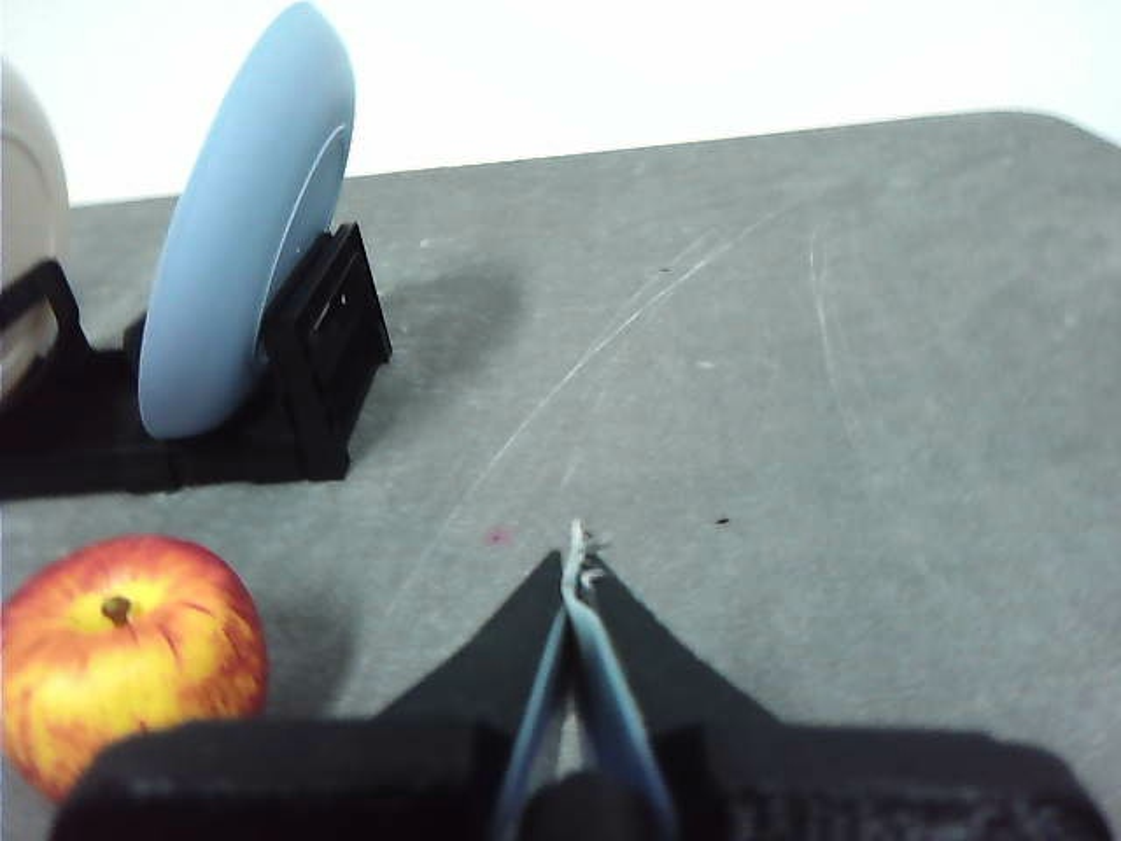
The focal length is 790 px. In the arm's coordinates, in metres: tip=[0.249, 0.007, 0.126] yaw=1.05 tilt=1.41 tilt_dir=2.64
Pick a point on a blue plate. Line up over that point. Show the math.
Blue plate: at (246, 219)
Where the gripper would land: below the image
Offset right in the image ≈ -0.113 m
Offset up in the image ≈ 0.169 m
Image right, in the arm's axes = (cos(yaw), sin(yaw)) = (cos(1.05), sin(1.05)) = (0.498, 0.867)
Image up, in the arm's axes = (-sin(yaw), cos(yaw)) = (-0.867, 0.498)
Move = offset right · image right + offset up · image up = -0.113 · (0.498, 0.867) + 0.169 · (-0.867, 0.498) = (-0.203, -0.014) m
New position = tip + move = (0.249, 0.007) + (-0.203, -0.014) = (0.046, -0.007) m
Length of the move = √((-0.203)² + (-0.014)²) = 0.203 m
Lined up already (within 0.02 m)? 0.203 ≥ 0.02, so no
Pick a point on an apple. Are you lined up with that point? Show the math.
Apple: at (123, 654)
Where the gripper would land: below the image
Offset right in the image ≈ -0.120 m
Offset up in the image ≈ 0.040 m
Image right, in the arm's axes = (cos(yaw), sin(yaw)) = (cos(1.05), sin(1.05)) = (0.498, 0.867)
Image up, in the arm's axes = (-sin(yaw), cos(yaw)) = (-0.867, 0.498)
Move = offset right · image right + offset up · image up = -0.120 · (0.498, 0.867) + 0.040 · (-0.867, 0.498) = (-0.094, -0.084) m
New position = tip + move = (0.249, 0.007) + (-0.094, -0.084) = (0.155, -0.077) m
Length of the move = √((-0.094)² + (-0.084)²) = 0.126 m
Lined up (within 0.02 m)? 0.126 ≥ 0.02, so no
